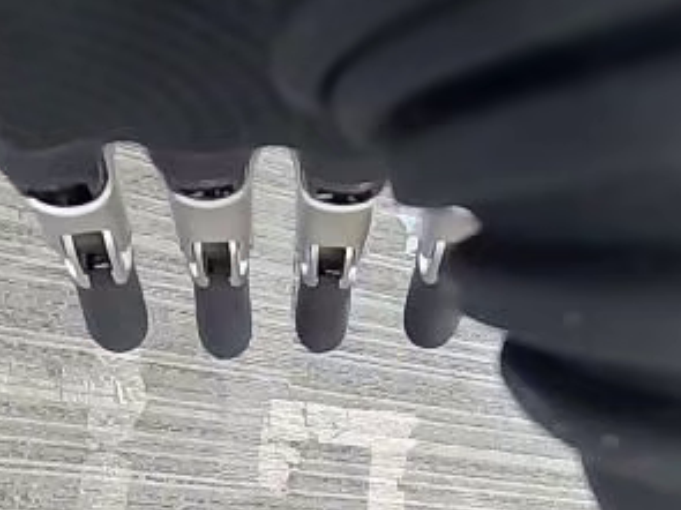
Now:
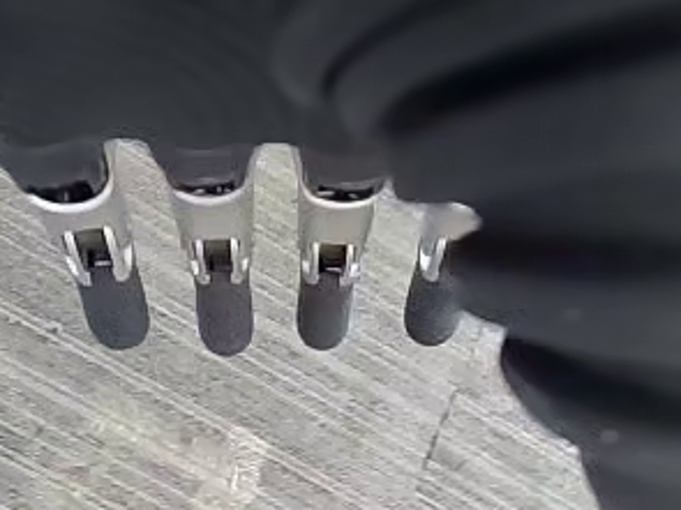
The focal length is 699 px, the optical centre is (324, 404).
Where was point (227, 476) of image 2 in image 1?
[111, 393]
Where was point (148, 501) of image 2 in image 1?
[44, 444]
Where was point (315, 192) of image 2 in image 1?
on the gripper
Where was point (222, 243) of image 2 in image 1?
on the gripper
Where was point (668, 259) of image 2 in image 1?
on the gripper
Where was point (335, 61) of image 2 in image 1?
on the gripper
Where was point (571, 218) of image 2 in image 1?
on the gripper
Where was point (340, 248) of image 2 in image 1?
on the gripper
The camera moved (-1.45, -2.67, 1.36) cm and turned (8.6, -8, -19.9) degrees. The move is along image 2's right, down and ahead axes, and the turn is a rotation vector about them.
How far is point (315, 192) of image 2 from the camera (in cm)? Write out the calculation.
In image 1: it moves with the camera, so can't triangulate
Depth by eye: about 16.0 cm
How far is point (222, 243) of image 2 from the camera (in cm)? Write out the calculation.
In image 1: it moves with the camera, so can't triangulate
Depth by eye: about 17.6 cm
